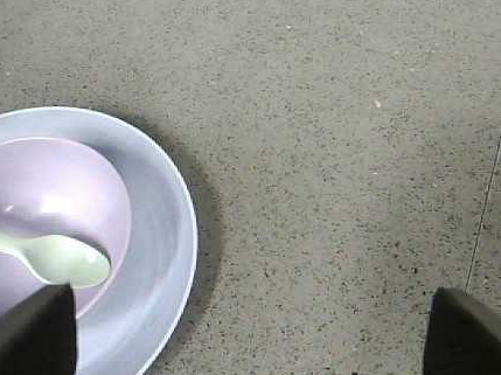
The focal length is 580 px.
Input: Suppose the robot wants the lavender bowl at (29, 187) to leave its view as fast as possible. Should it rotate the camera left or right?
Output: Right
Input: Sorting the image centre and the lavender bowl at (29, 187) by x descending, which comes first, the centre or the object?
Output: The centre
